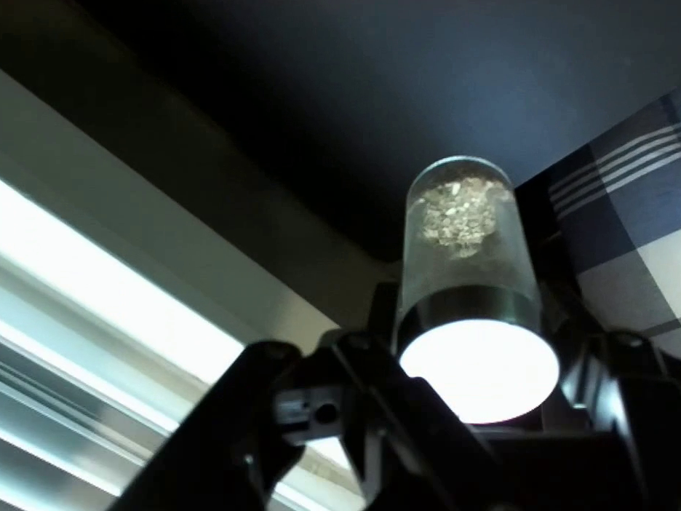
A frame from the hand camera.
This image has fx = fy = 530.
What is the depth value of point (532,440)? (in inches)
3.7in.
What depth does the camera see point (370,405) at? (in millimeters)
100mm.
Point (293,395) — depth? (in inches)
4.4in.
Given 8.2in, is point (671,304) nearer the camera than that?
No.
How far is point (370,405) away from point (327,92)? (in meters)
0.352m.
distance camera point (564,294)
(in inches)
6.1in.
